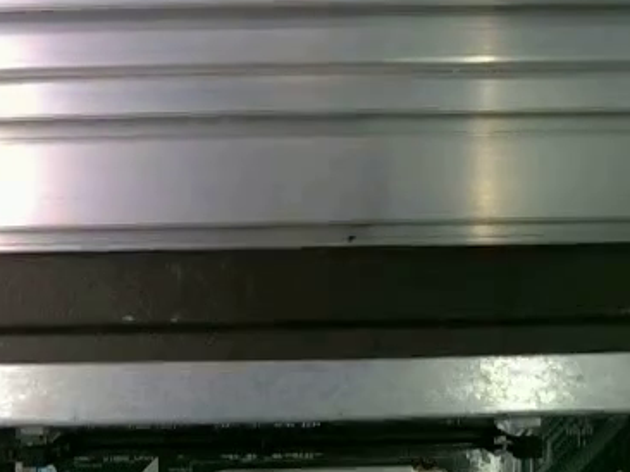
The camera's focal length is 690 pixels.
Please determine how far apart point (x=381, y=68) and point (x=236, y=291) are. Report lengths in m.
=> about 0.196 metres
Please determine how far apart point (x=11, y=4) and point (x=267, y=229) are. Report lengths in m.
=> about 0.121 metres
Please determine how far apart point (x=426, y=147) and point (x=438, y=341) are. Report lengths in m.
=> about 0.190 metres
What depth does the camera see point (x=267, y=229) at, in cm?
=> about 24.9 centimetres
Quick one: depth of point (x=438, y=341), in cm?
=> about 7.3 centimetres
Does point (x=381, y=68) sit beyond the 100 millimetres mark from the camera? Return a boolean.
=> true
